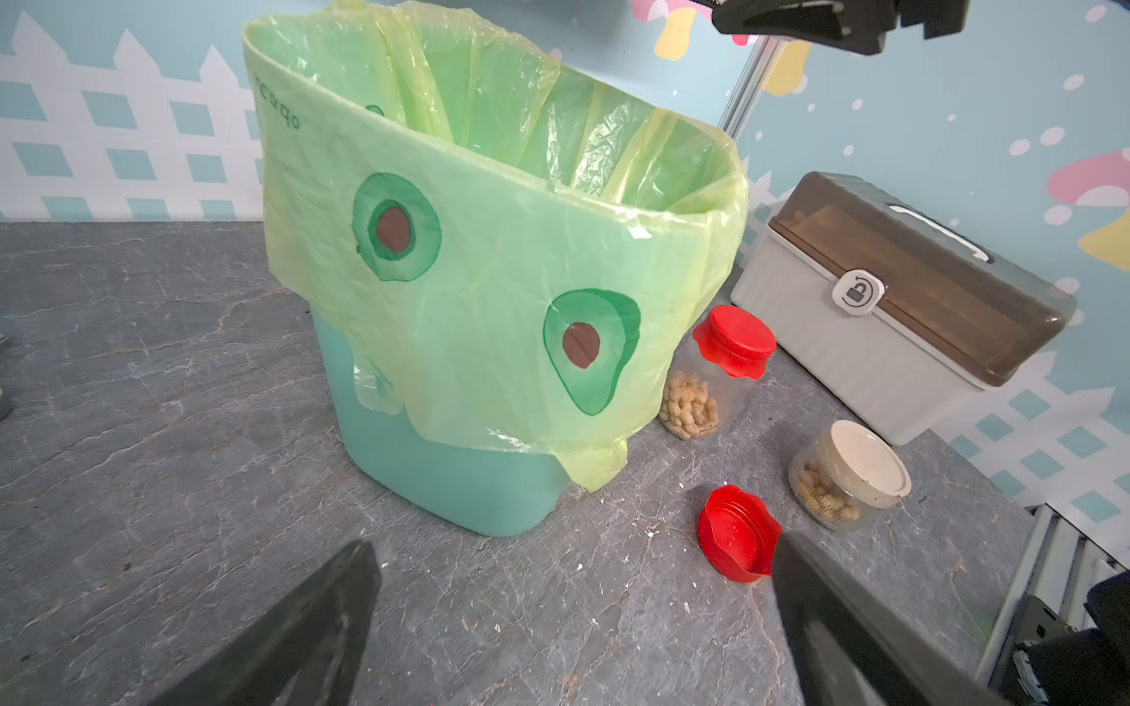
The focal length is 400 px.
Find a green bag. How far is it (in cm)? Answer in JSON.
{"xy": [504, 219], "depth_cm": 12.5}
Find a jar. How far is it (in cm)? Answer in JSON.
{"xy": [720, 359], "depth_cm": 35.6}
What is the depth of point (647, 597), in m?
0.30
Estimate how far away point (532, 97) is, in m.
0.29
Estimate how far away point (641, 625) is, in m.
0.29
